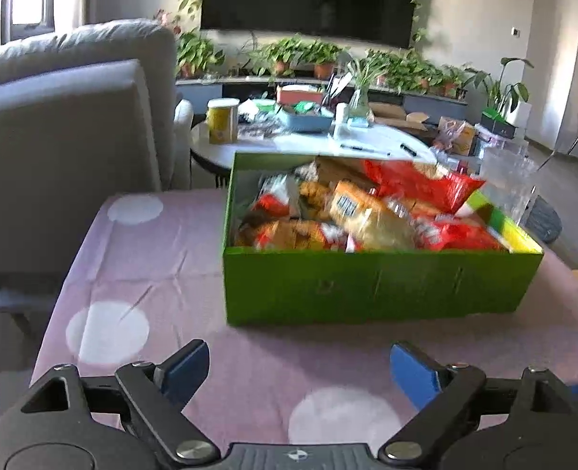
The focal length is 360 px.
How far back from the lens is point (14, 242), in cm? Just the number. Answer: 57.9
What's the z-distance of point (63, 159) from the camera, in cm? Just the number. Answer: 45.6
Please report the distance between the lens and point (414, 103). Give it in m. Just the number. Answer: 2.523
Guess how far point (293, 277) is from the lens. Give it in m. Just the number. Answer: 0.247
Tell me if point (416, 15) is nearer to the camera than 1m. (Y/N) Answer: N
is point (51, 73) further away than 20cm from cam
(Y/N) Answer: Y
